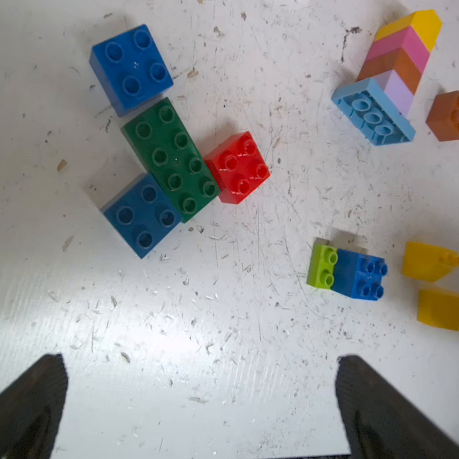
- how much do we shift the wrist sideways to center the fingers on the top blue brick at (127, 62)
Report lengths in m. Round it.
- 0.04 m to the left
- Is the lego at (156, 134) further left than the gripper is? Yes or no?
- yes
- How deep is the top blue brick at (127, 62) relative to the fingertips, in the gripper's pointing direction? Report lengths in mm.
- 103 mm
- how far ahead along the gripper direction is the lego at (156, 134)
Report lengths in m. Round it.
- 0.10 m
